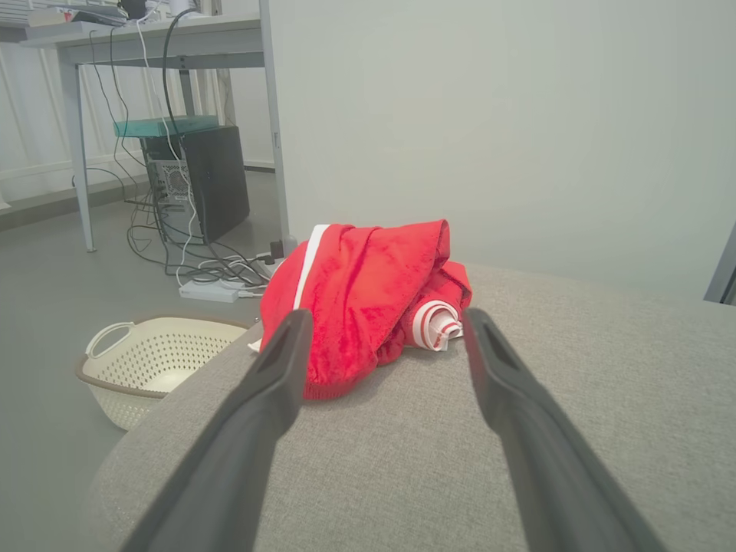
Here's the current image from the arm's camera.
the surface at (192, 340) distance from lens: 87 centimeters
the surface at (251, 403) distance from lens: 8 centimeters
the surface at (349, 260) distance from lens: 33 centimeters
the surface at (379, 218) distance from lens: 89 centimeters
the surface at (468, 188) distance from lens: 77 centimeters
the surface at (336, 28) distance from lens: 74 centimeters
